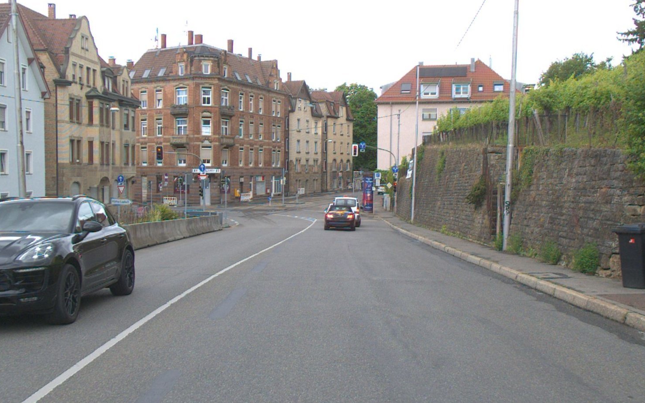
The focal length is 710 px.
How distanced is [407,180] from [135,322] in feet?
171

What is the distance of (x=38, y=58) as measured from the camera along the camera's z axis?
51.0 m

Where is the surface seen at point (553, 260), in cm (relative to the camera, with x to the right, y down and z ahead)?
(547, 133, 1681)

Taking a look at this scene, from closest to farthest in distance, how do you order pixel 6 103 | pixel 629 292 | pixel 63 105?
pixel 629 292
pixel 6 103
pixel 63 105

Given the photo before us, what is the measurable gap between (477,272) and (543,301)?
173 inches

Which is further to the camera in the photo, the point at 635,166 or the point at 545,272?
the point at 545,272

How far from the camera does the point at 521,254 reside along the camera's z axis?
19.3 m

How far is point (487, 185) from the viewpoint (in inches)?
1004

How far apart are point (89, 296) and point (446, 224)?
84.0 ft

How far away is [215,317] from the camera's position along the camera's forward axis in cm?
939

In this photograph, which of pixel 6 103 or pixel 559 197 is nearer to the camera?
pixel 559 197

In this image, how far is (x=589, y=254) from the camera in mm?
14616

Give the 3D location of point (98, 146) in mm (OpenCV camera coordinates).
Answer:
(-19534, -4582, 61570)

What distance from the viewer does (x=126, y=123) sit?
229 feet

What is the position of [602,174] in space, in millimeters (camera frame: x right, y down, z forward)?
(5956, -548, 15151)

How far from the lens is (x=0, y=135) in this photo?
46.7 meters

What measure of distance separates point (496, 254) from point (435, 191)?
20891 millimetres

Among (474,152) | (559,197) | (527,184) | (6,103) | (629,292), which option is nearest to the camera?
(629,292)

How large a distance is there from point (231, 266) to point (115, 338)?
8.22m

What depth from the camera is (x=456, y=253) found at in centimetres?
2215

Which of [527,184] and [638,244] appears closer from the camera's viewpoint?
[638,244]

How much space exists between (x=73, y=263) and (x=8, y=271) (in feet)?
2.57

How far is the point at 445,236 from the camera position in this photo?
94.8ft
